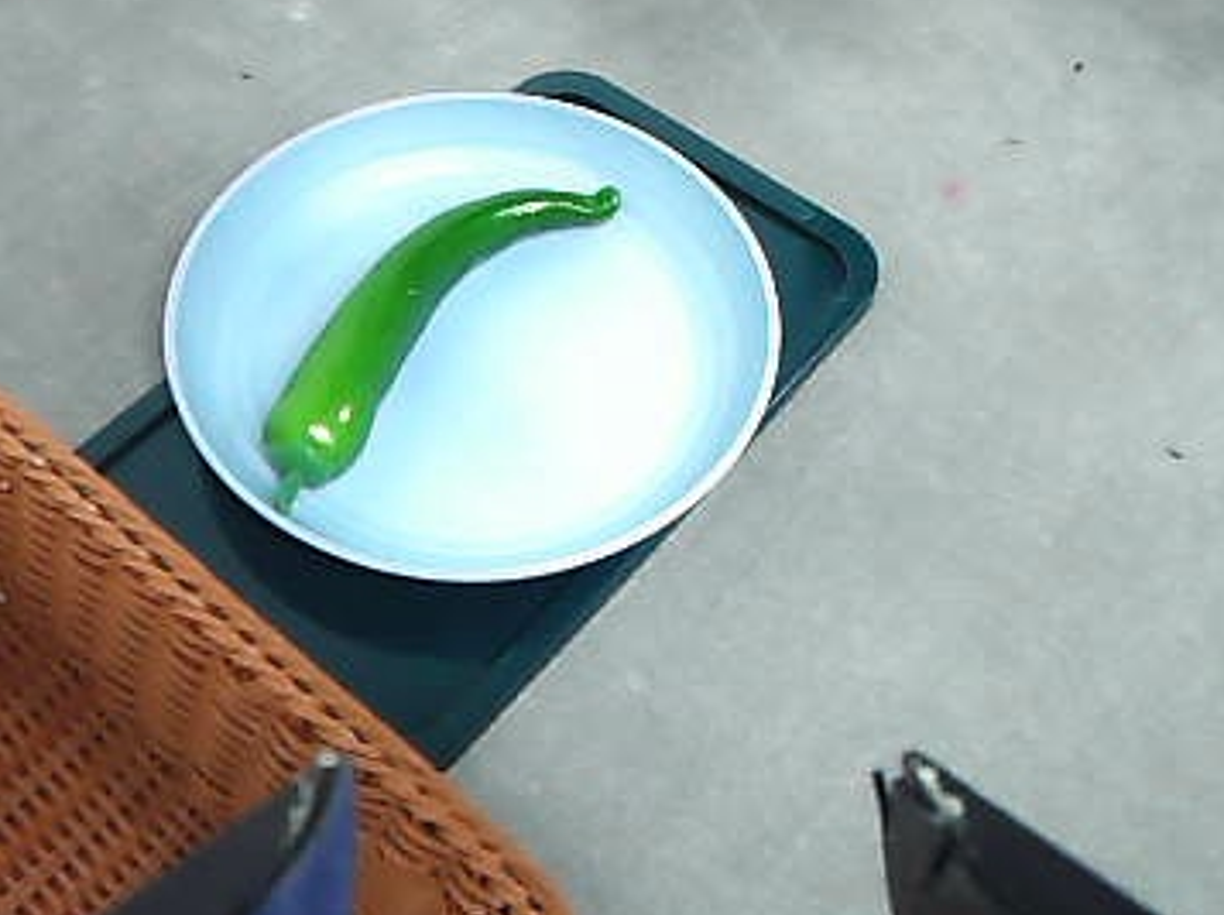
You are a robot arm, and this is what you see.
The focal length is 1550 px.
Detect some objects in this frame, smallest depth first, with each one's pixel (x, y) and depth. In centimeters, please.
dark green tray: [437, 659], 47.1 cm
green chili pepper: [324, 416], 48.7 cm
light blue plate: [577, 392], 52.7 cm

